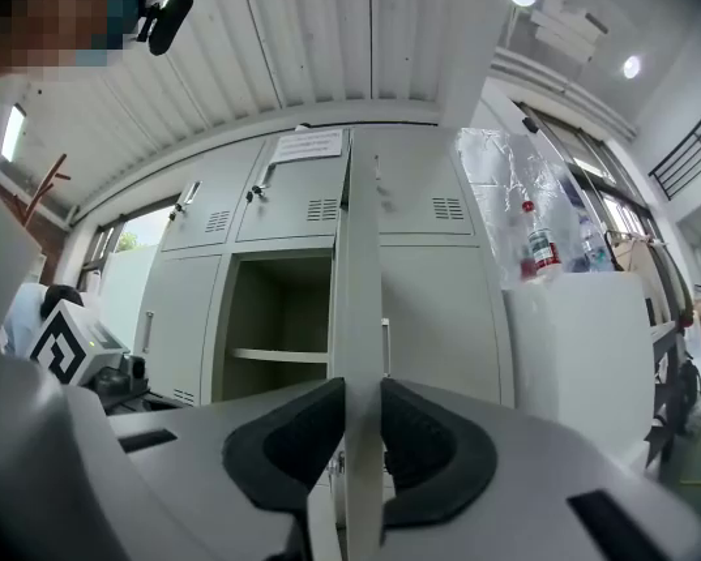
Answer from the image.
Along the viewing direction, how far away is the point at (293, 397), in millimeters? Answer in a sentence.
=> The z-distance from the camera to the point at (293, 397) is 79mm.
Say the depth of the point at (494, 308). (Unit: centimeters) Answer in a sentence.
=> The distance from the camera to the point at (494, 308) is 32.4cm.
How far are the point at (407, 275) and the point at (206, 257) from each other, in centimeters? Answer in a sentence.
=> Going straight from the point at (407, 275) to the point at (206, 257) covers 46.9cm.
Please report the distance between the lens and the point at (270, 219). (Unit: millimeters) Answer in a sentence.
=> The distance from the camera to the point at (270, 219) is 444mm.
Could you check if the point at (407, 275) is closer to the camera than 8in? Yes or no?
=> no
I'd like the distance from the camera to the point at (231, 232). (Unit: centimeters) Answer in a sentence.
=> The point at (231, 232) is at a depth of 44.6cm.
